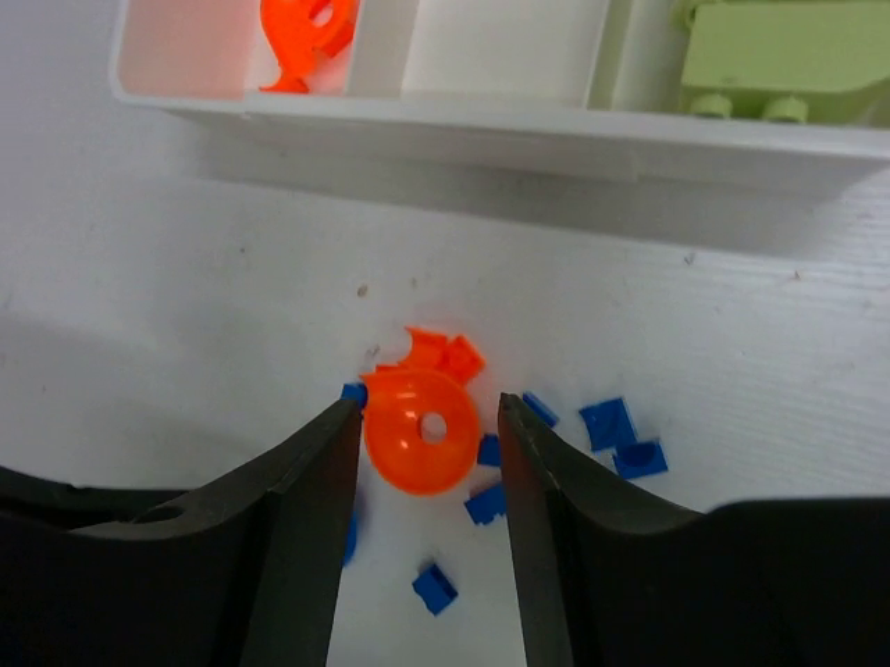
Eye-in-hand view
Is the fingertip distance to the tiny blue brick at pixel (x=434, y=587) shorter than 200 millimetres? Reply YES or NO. YES.
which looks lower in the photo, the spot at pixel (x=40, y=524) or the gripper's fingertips The spot at pixel (x=40, y=524).
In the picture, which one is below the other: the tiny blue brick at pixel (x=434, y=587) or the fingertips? The tiny blue brick at pixel (x=434, y=587).
